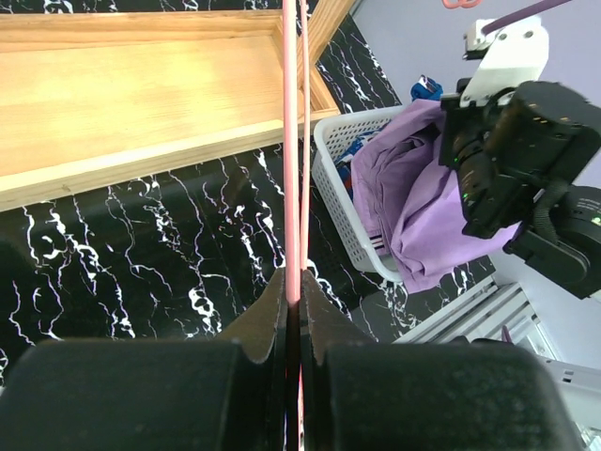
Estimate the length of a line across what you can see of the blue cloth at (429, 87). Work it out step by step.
Actual span ≈ 4.9 cm
Edges: (411, 88), (441, 87)
Span in pixels = √((441 − 411)² + (88 − 87)²) = 30 px
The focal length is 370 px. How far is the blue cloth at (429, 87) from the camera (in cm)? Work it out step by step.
Depth = focal length × actual span / span in pixels = 370 × 4.9 / 30 = 60.4 cm
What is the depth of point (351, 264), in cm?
60.5
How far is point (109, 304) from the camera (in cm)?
43.9
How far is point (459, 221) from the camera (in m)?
0.461
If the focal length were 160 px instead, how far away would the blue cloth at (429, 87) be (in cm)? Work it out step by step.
Depth = focal length × actual span / span in pixels = 160 × 4.9 / 30 = 26.1 cm
